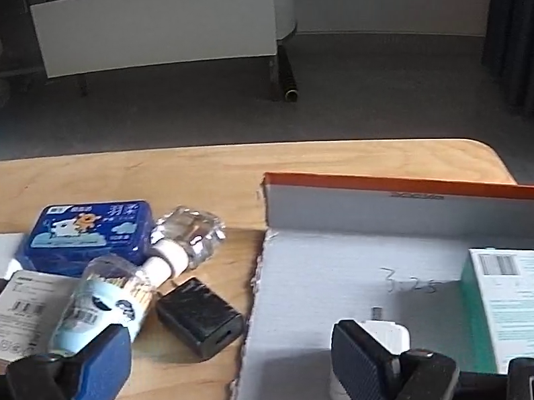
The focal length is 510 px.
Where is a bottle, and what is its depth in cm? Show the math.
Position in the image: (116, 291)
Edge pixels: (102, 256), (152, 302)
Apparent span = sqrt((152 - 102)**2 + (302 - 256)**2) = 68 px
True span ~ 4.1 cm
Depth = focal length * true span / apparent span = 510 * 4.1 / 68 = 30.8 cm
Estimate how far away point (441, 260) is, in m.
0.331
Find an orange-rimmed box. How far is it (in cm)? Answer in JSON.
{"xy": [347, 245], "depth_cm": 35.2}
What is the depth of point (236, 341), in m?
0.301
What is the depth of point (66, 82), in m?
1.615
